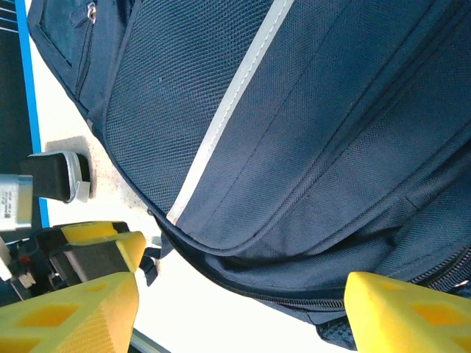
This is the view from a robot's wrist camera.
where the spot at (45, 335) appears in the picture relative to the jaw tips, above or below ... Below.
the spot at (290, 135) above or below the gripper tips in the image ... Above.
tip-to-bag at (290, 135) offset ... Right 2.5 centimeters, up 2.8 centimeters, forward 7.2 centimeters.
